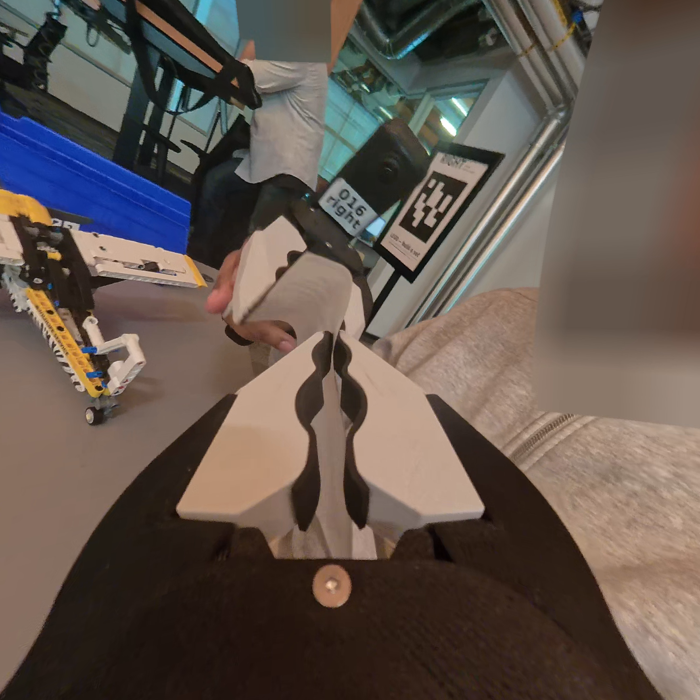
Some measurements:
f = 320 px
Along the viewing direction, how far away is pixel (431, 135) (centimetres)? Approximately 383.9 cm
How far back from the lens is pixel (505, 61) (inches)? Approximately 105.9 in
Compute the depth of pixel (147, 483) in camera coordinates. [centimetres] Approximately 6.7 cm
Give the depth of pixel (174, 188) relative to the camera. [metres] Approximately 1.965 m
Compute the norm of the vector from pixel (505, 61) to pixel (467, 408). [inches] Approximately 136.9 in
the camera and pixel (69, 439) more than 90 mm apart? Yep
